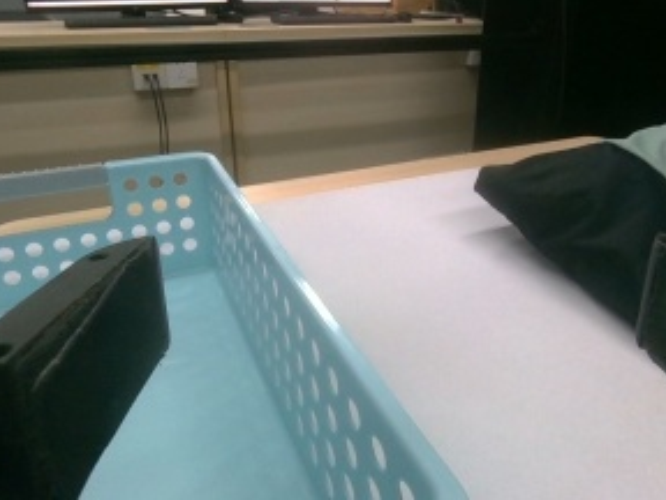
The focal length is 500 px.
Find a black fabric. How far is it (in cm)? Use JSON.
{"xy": [588, 202], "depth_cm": 33.8}
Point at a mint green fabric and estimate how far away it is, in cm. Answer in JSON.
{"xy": [660, 144], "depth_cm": 37.4}
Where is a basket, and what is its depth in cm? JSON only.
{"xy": [267, 417], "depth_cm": 23.2}
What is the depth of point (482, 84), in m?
1.471
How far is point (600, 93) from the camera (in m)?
1.508
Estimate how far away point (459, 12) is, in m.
2.041
